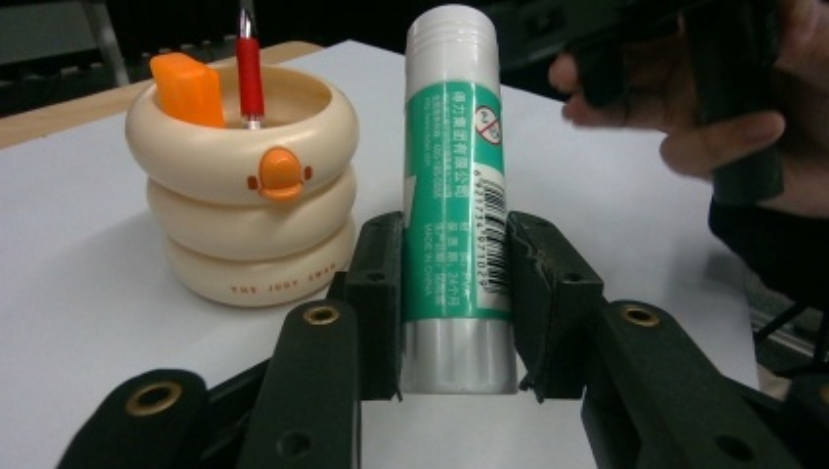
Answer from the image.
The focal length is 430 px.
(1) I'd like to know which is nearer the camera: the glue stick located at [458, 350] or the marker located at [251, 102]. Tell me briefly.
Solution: That's the glue stick.
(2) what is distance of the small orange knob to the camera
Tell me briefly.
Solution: I'd estimate 16.9 cm.
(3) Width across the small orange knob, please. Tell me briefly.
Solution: The small orange knob: about 1.6 cm.
